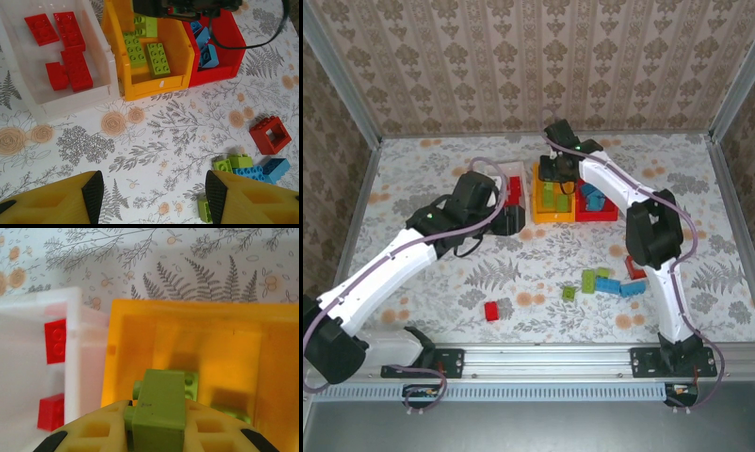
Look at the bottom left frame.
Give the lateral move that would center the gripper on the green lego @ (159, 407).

2 millimeters to the right, approximately.

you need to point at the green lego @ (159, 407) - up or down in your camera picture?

Up in the wrist-cam view.

